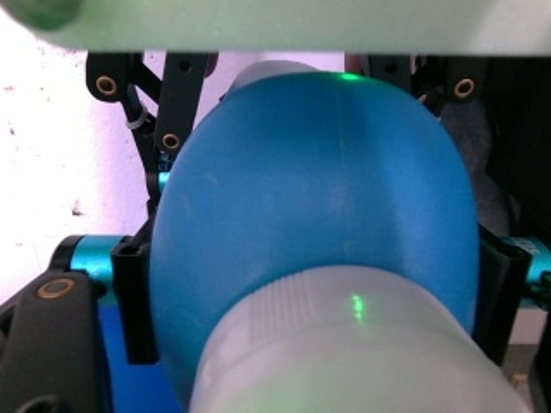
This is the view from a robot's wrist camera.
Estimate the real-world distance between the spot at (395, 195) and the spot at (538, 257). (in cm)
5.4
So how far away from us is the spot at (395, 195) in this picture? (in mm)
72
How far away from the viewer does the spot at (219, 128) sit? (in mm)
77
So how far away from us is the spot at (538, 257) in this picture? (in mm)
97
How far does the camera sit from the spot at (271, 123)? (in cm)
7.4
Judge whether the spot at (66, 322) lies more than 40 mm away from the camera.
Yes
